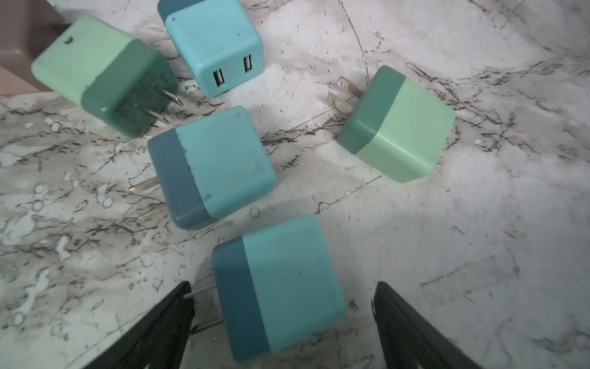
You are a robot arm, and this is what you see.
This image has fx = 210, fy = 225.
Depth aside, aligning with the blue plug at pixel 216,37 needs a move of 3.4 cm to the left and 9.9 cm up.
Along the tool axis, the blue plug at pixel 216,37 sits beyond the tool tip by 6.1 cm.
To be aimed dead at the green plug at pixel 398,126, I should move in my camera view up.
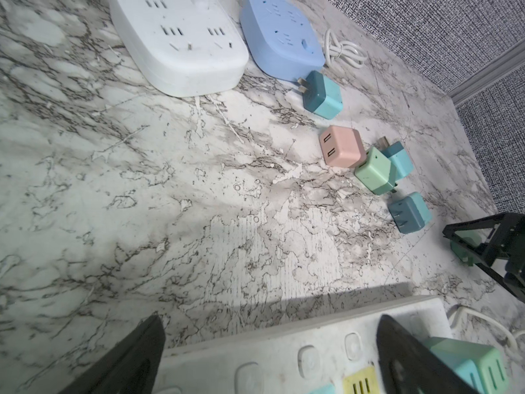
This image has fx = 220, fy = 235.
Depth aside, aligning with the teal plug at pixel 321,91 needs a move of 6.7 cm to the right and 8.1 cm up.
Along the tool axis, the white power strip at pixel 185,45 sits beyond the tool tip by 15.1 cm.
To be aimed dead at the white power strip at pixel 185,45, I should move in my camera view up.
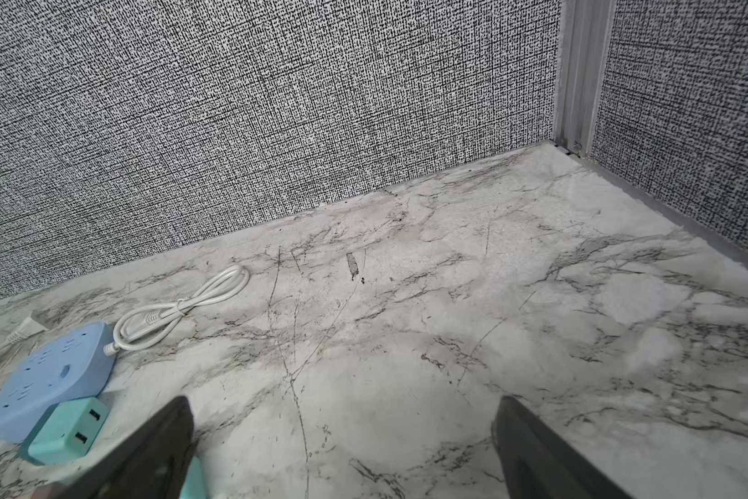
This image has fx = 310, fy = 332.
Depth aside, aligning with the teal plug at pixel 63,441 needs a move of 22.5 cm to the left and 15.9 cm down.
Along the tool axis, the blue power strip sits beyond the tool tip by 15.5 cm.
